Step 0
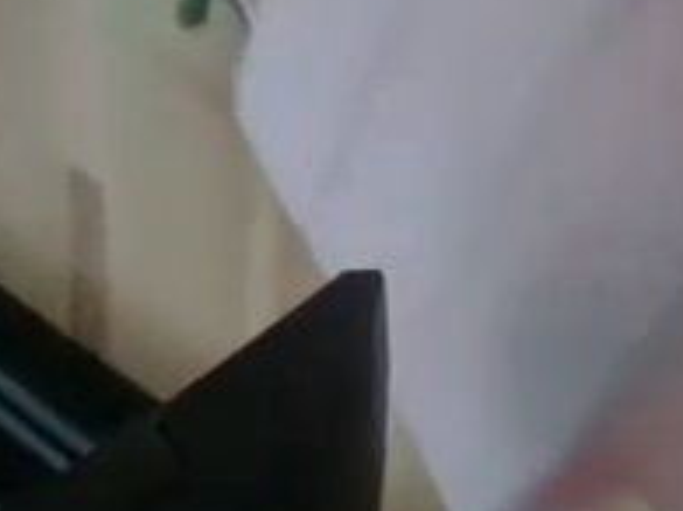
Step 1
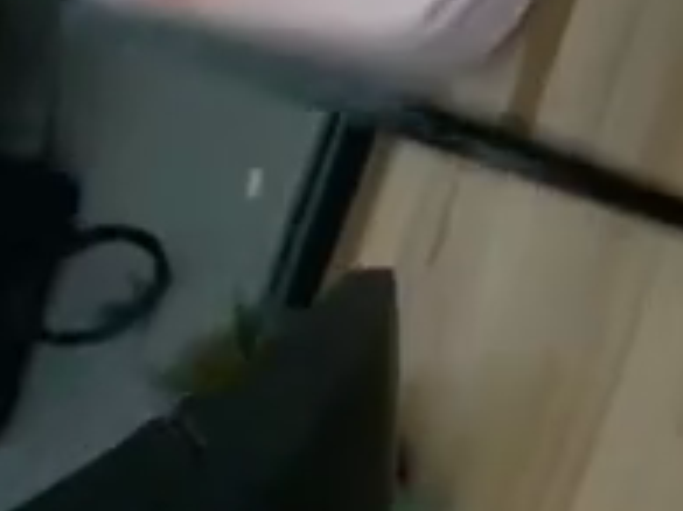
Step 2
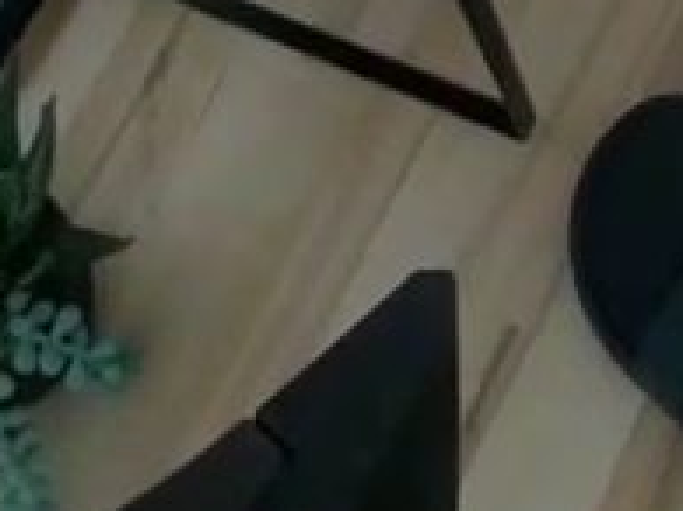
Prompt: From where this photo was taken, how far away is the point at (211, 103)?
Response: 45.6 cm.

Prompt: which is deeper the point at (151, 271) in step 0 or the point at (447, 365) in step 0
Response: The point at (151, 271) in step 0.

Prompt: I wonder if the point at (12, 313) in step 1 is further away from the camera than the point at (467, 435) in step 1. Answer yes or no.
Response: Yes.

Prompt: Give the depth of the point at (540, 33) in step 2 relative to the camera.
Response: 42.3 cm.

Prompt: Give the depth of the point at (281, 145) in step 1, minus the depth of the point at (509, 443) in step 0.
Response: 188.6 cm.

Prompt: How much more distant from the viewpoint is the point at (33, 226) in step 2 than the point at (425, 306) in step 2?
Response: 28.1 cm.

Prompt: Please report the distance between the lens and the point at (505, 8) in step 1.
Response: 28.4 cm.

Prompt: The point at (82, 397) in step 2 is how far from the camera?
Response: 44.5 cm.

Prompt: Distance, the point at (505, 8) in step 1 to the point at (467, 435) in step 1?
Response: 24.0 cm.

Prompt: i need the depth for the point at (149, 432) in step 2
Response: 43.5 cm.

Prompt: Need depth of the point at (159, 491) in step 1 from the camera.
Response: 6.8 cm.

